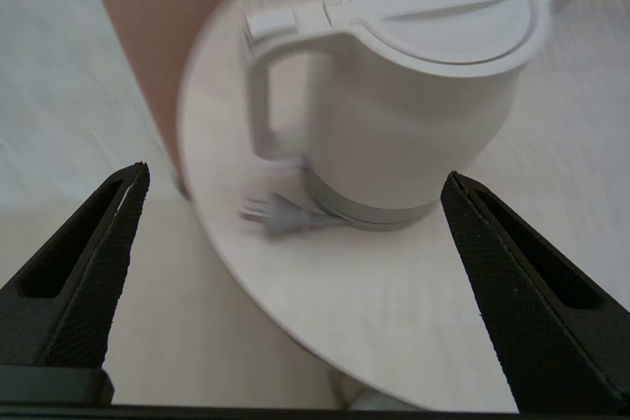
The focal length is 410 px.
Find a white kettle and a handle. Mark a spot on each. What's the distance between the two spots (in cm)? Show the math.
White kettle: at (428, 32), depth ≈ 22.2 cm
Handle: at (287, 31), depth ≈ 22.4 cm
Difference in the image plane ≈ 7.7 cm
Depth difference = 22.4 - 22.2 = 0.2 cm
Straight-line distance = sqrt(difference in the image plane^2 + depth difference^2) = sqrt(7.7^2 + 0.2^2) = 7.7 cm
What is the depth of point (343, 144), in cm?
28.6
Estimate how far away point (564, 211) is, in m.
0.372
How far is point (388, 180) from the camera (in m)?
0.296
